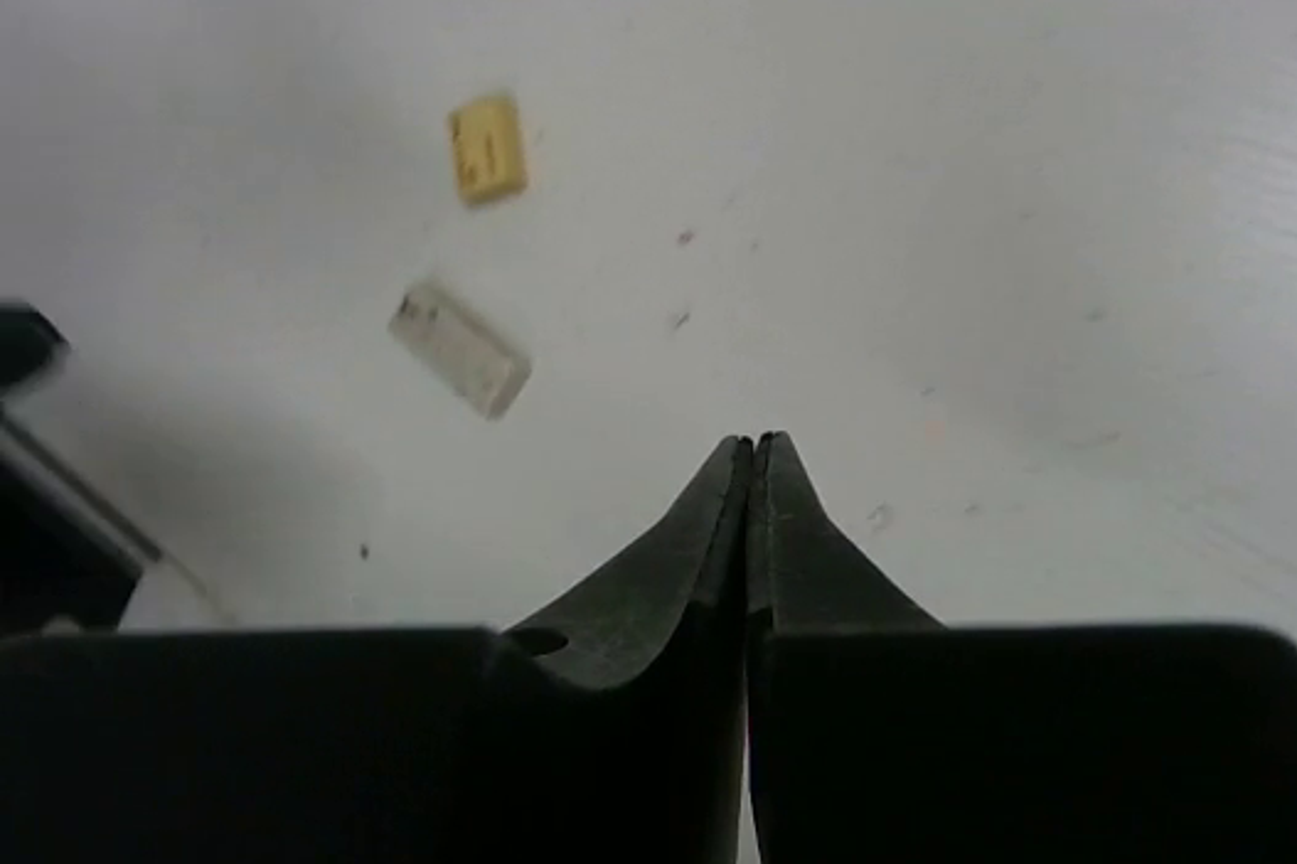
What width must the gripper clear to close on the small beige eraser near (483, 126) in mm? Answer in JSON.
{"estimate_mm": 23}

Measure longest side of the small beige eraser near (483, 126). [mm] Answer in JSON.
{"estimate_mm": 35}

